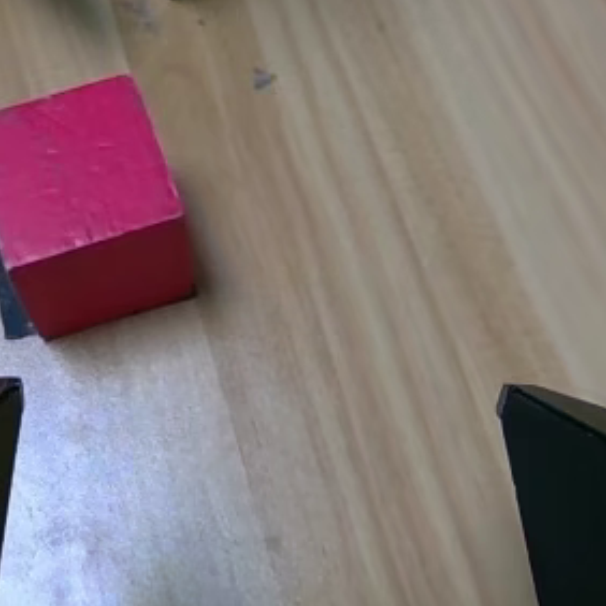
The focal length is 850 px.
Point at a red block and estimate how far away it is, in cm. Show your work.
Position in the image: (80, 196)
Edges: (43, 98), (110, 320)
Size in pixels = √((110 − 43)² + (320 − 98)²) = 232 px
Real size ≈ 5.3 cm
Depth = focal length × real size / size in pixels = 850 × 5.3 / 232 = 19.4 cm
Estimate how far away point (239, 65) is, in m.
0.238
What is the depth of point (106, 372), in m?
0.206
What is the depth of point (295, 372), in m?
0.204
